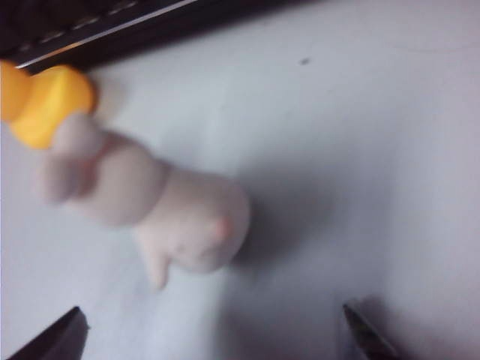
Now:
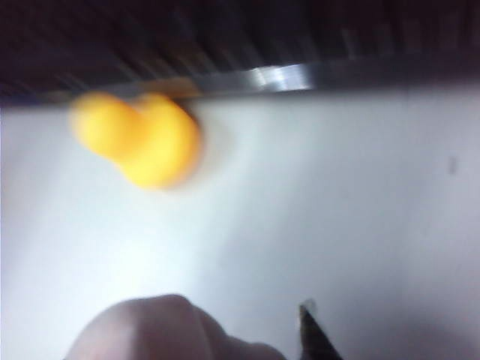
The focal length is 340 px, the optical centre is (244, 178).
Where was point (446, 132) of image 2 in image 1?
[298, 40]
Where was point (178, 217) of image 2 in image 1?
hidden
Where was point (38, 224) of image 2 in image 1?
out of view
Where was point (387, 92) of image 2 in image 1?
[250, 21]
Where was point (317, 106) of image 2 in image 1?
[195, 45]
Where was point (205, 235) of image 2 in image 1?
hidden
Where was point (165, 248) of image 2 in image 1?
hidden
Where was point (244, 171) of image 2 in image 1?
[137, 115]
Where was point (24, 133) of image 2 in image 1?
out of view
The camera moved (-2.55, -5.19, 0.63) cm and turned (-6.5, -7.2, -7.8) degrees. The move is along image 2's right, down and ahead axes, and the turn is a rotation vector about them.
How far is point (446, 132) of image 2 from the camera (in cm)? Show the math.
In image 1: (298, 40)
Lens distortion: small
With the camera's turn undone = (298, 40) rotated by (6.5, 7.2, 7.8) degrees = (370, 0)
Parallax in y = 0 - 132 = -132 px
Pixels from centre = 0 - 178 = -178 px
Depth = (focal length × move down - pixels from centre × move ahead) / parallax = (340 × (-5.19) - (-178) × 0.63) / (-132) = (-1764.6 - (-112.14)) / (-132) = -1652.46 / (-132) = 12.5 cm
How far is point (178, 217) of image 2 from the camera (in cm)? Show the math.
In image 1: hidden, so can't triangulate
Depth by eye ≈ 17.2 cm
